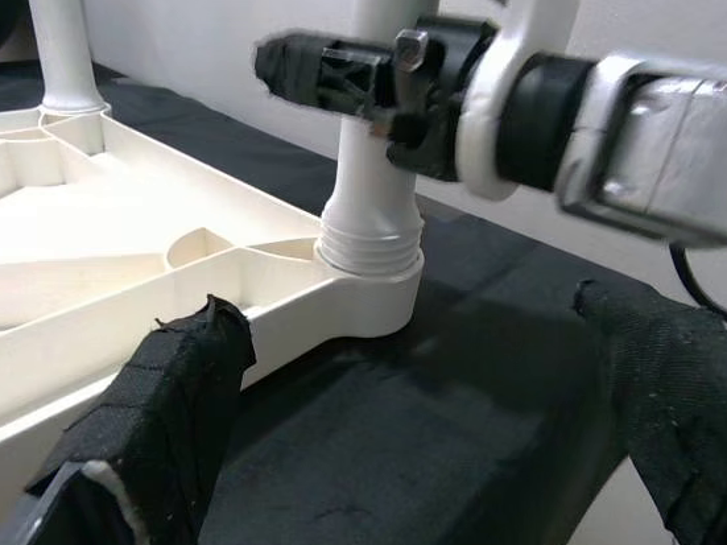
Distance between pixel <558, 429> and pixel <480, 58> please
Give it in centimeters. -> About 18.6 centimeters.
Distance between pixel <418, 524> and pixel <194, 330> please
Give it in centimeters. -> About 16.0 centimeters.
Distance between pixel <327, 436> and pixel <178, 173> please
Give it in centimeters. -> About 26.4 centimeters.
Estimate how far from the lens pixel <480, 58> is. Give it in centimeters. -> About 17.1 centimeters.
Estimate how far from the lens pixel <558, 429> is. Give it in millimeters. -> About 267 millimeters.
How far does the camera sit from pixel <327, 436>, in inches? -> About 9.6 inches.
